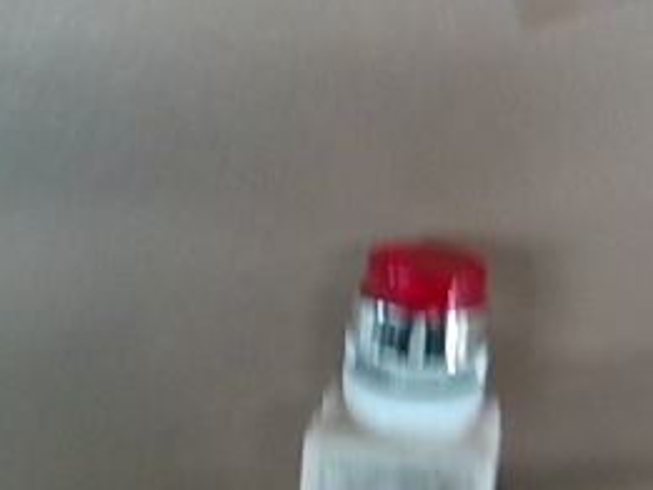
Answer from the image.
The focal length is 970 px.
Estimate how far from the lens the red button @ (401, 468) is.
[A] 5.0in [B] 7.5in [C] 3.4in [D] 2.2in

B

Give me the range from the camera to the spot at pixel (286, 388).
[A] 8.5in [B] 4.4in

A

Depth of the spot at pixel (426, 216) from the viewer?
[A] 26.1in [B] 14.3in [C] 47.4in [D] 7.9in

D

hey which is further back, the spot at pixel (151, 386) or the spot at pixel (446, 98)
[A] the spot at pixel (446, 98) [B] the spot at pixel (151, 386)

B

